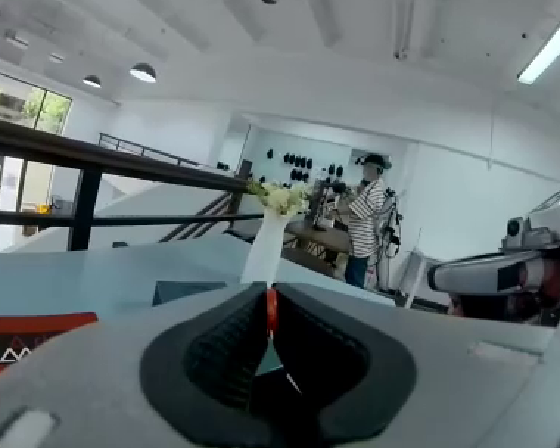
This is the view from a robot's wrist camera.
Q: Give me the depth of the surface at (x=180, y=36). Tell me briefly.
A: Roughly 3.26m.
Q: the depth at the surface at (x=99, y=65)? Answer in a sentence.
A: I'd estimate 3.94m.
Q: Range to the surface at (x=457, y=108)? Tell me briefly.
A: 2.50m, roughly.
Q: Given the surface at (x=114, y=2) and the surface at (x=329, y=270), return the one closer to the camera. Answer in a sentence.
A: It's the surface at (x=329, y=270).
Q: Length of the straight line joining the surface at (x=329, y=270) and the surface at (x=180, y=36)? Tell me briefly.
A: Straight line: 5.06m.
